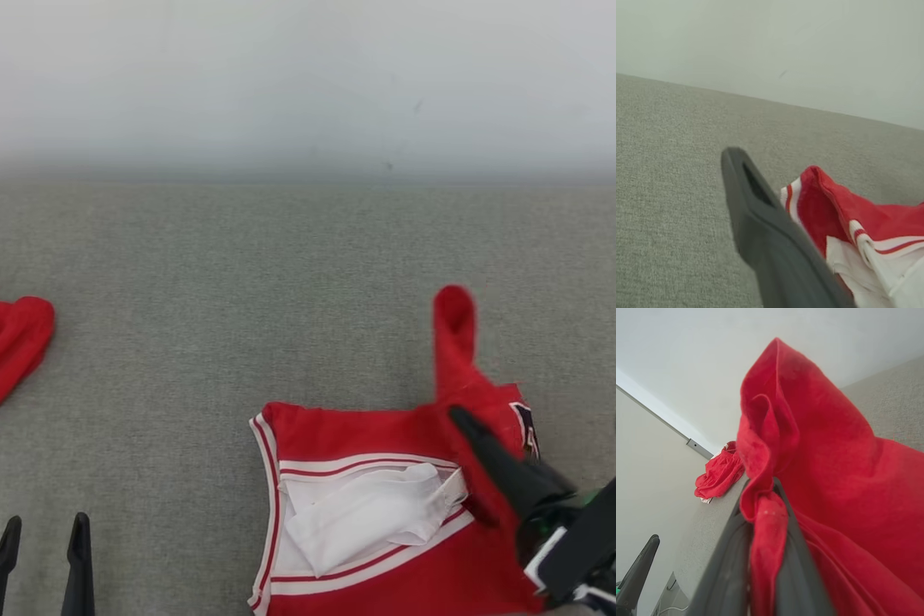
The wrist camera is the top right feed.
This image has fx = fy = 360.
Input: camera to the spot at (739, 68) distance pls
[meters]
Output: It's about 0.647 m away.
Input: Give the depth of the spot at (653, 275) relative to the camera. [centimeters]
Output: The spot at (653, 275) sits about 19.9 cm away.
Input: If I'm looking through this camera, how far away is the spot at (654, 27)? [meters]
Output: 0.559 m or so.
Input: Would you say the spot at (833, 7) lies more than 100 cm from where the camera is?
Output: no
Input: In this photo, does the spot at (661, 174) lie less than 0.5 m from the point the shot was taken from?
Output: yes
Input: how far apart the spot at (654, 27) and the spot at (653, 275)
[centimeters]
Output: Close to 46.9 cm.
